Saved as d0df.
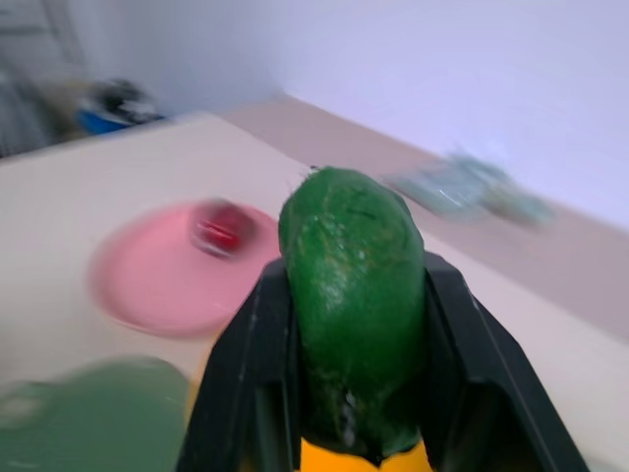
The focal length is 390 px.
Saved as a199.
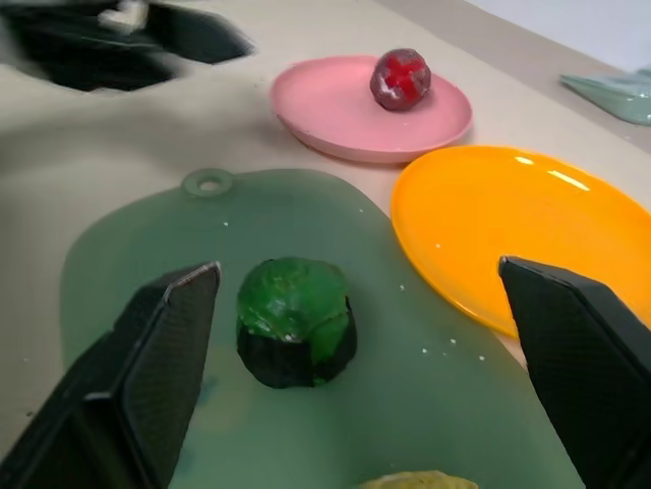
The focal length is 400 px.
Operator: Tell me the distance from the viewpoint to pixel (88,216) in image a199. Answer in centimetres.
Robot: 27.6 cm
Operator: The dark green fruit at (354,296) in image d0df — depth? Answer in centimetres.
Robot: 6.3 cm
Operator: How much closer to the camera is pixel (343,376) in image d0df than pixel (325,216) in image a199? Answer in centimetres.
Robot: 22.5 cm
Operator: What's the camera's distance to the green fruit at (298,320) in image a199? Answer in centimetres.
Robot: 16.6 cm
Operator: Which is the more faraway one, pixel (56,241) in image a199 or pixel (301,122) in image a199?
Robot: pixel (301,122) in image a199
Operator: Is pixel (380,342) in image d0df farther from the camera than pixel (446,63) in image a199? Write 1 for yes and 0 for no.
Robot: 0
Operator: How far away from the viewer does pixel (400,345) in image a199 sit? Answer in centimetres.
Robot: 22.0 cm
